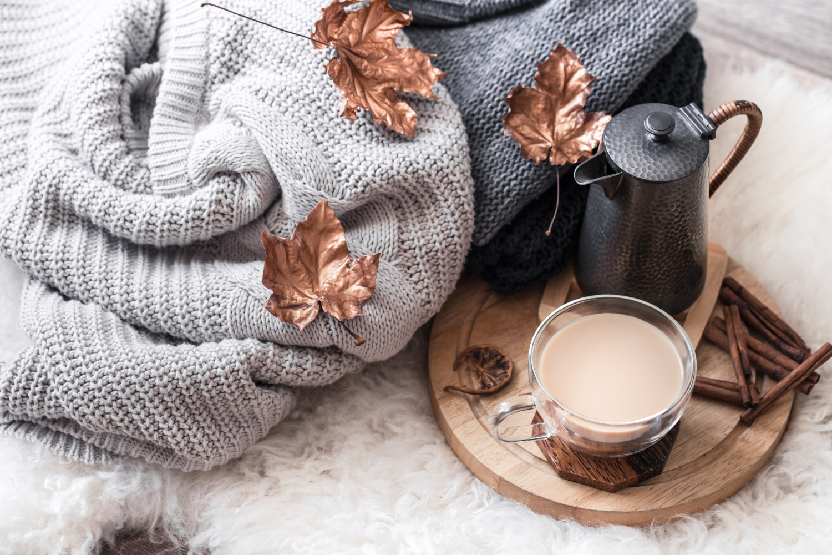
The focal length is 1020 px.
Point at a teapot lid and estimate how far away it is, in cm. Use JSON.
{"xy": [658, 141], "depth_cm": 62.6}
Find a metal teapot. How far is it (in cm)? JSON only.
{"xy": [655, 202], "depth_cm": 63.8}
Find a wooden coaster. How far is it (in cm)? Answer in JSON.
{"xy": [527, 468], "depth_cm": 67.2}
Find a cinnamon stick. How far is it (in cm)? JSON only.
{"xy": [755, 358], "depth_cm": 70.2}
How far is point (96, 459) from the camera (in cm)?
66.9
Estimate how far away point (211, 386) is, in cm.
65.1
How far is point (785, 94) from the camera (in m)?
0.849
